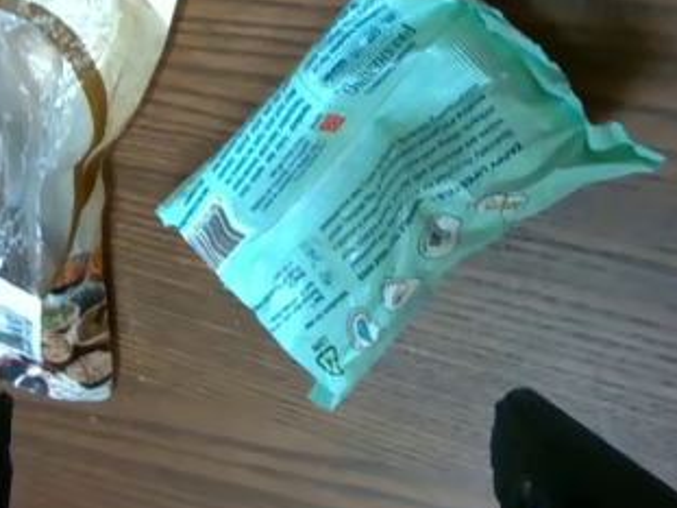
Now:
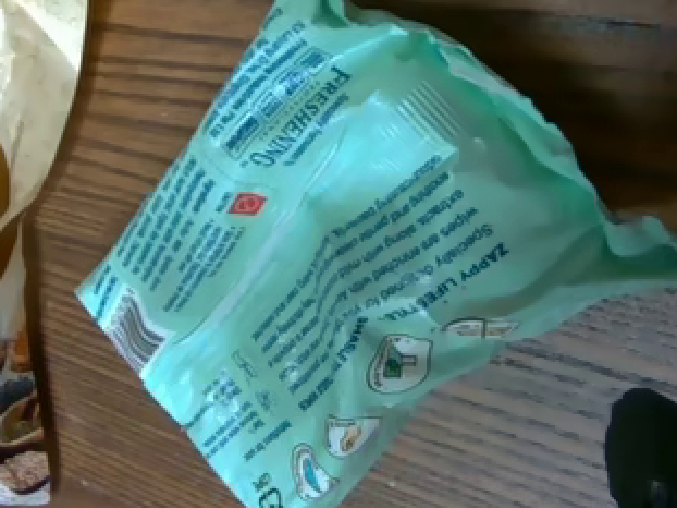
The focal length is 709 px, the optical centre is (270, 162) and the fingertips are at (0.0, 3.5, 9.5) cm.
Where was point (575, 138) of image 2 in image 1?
[568, 72]
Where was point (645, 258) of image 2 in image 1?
[612, 151]
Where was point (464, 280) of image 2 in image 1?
[493, 167]
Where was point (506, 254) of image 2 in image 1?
[521, 149]
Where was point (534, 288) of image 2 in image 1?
[539, 171]
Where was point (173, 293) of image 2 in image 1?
[261, 195]
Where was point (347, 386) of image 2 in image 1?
[403, 251]
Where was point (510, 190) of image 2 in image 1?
[525, 107]
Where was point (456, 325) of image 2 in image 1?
[486, 199]
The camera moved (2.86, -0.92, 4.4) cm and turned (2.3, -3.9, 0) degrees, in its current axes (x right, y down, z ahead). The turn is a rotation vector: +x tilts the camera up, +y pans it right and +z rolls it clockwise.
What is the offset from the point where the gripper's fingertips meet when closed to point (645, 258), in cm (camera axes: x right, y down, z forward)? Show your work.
Same point in image 1: (612, 151)
Lens distortion: small
Without the rotation = (612, 151) rotated by (-2.3, 3.9, 0) degrees = (674, 180)
Shift in y = 180 - 258 = -78 px
Pixels from centre = 180 - 162 = 18 px
Depth = (focal length * move down - pixels from centre * move ahead) / shift = (709 * (-0.92) - 18 * 4.4) / (-78) = (-652.28 - 79.2) / (-78) = -731.48 / (-78) = 9.4 cm
Right of the camera = (x - centre x) * depth / focal length = (645 - 270) * 9.4 / 709 = 5.0 cm
Down from the camera = (y - centre y) * depth / focal length = (258 - 162) * 9.4 / 709 = 1.3 cm
Offset = (right, down, depth) - fingertips = (5.0, 1.3, 9.4) - (0.0, 3.5, 9.5) = (5.0, -2.2, -0.1) cm
Between the fingers? no
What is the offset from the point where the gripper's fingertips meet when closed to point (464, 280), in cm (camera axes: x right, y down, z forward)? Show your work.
Same point in image 1: (493, 167)
Lens distortion: small
Without the rotation = (493, 167) rotated by (-2.3, 3.9, 0) degrees = (548, 196)
Shift in x = 548 - 464 = 84 px
Pixels from centre = 548 - 270 = 278 px
Depth = (focal length * move right - pixels from centre * move ahead) / shift = (709 * 2.86 - 278 * 4.4) / 84 = (2027.74 - 1223.2) / 84 = 804.54 / 84 = 9.6 cm
Right of the camera = (x - centre x) * depth / focal length = (464 - 270) * 9.6 / 709 = 2.6 cm
Down from the camera = (y - centre y) * depth / focal length = (280 - 162) * 9.6 / 709 = 1.6 cm
Offset = (right, down, depth) - fingertips = (2.6, 1.6, 9.6) - (0.0, 3.5, 9.5) = (2.6, -1.9, 0.1) cm
Between the fingers? maybe
